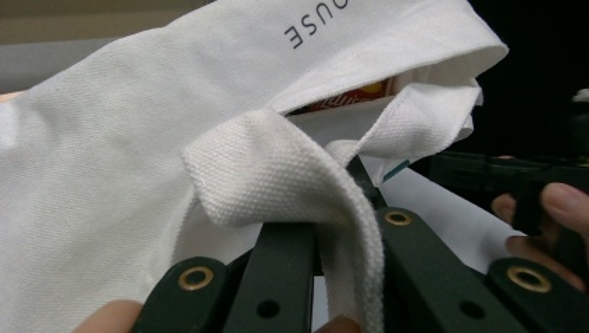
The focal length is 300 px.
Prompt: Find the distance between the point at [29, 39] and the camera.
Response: From the viewpoint of this photo, the point at [29, 39] is 1.194 m away.

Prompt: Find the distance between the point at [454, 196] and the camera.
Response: From the viewpoint of this photo, the point at [454, 196] is 0.366 m away.

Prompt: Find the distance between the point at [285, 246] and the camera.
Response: From the viewpoint of this photo, the point at [285, 246] is 0.067 m away.

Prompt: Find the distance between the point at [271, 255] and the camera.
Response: From the viewpoint of this photo, the point at [271, 255] is 0.064 m away.

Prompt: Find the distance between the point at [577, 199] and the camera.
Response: From the viewpoint of this photo, the point at [577, 199] is 0.197 m away.

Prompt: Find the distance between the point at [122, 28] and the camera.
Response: From the viewpoint of this photo, the point at [122, 28] is 1.432 m away.

